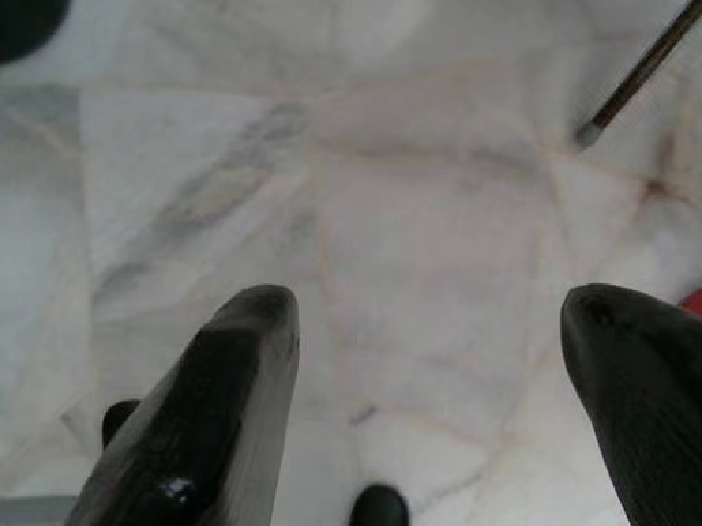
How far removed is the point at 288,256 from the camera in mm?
711

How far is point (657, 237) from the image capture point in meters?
0.687

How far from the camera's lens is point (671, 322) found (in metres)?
0.073

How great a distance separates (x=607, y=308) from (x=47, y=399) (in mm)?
771

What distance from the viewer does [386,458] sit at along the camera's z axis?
65.0cm

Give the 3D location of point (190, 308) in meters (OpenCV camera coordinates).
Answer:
(-0.205, 0.058, 0.709)

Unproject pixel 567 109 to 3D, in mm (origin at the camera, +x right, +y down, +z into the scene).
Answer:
(287, -204, 746)

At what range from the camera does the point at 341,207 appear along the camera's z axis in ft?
2.360

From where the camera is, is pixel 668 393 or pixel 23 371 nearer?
pixel 668 393

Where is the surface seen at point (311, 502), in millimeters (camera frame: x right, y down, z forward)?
(-47, 280, 647)

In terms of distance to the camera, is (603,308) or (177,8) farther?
(177,8)

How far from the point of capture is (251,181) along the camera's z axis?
740mm

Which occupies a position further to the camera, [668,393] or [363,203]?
[363,203]

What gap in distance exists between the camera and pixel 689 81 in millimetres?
748

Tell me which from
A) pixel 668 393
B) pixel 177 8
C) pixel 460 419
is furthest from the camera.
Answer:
pixel 177 8

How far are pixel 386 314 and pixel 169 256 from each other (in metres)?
0.291

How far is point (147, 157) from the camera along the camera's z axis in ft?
2.548

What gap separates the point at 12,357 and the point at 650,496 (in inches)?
31.96

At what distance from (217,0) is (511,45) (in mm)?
438

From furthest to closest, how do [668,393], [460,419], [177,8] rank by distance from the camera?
1. [177,8]
2. [460,419]
3. [668,393]

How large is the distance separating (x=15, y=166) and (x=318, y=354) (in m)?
0.532

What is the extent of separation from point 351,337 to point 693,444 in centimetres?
62.5

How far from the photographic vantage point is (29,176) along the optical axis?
80.6 cm
